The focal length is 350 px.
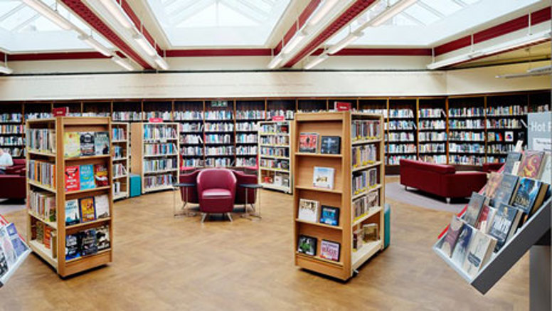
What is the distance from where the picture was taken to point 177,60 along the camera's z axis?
37.9ft

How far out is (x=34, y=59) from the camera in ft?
37.9

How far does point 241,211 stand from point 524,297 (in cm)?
498

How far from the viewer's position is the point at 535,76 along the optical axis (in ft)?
33.8

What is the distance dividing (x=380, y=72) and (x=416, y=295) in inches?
377

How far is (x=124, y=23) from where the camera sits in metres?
6.04

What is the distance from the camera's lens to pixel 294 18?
8445 mm

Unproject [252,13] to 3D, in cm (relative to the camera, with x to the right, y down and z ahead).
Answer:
(-76, -451, 1096)

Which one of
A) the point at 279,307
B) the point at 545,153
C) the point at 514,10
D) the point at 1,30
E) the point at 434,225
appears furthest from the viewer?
the point at 1,30

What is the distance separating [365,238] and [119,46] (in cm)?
748

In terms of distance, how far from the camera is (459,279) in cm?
384

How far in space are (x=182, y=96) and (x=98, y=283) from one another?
8.27 meters

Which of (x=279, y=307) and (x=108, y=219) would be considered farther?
(x=108, y=219)

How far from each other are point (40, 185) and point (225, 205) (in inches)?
117

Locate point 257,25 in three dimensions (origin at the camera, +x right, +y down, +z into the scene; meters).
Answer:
(-0.58, -4.17, 11.09)

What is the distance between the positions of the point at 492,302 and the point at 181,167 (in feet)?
28.7

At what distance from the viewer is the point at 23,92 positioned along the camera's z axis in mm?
11281

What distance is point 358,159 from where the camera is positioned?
4156 mm

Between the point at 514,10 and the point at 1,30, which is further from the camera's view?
the point at 1,30

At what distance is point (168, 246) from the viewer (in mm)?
5023

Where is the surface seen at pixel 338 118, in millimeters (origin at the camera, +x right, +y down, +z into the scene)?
(706, -419, 3920)

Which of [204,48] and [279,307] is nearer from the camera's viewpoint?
[279,307]

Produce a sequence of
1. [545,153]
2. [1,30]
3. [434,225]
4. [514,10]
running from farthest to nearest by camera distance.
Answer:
1. [1,30]
2. [514,10]
3. [434,225]
4. [545,153]
